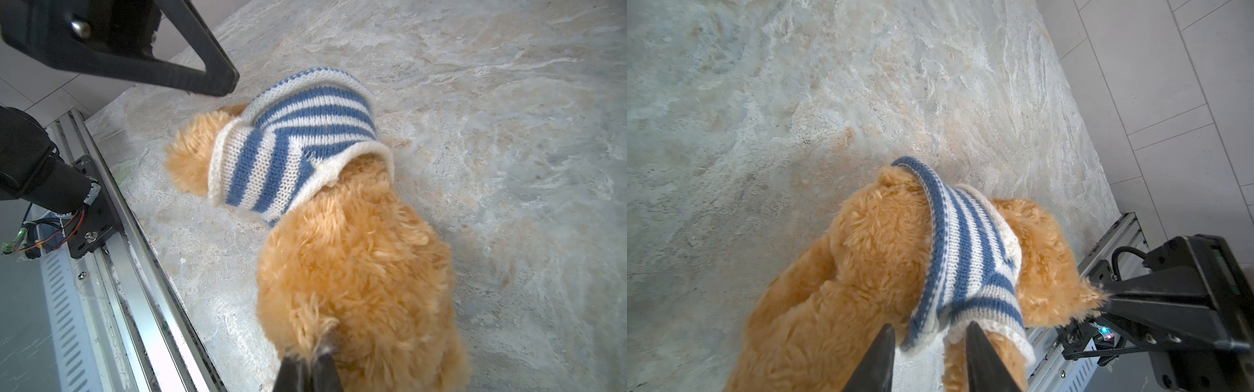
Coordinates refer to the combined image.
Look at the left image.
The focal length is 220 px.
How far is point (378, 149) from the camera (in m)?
0.133
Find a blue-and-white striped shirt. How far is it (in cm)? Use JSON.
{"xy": [298, 136], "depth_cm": 12.4}
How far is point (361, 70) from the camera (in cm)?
36.2
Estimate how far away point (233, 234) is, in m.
0.279
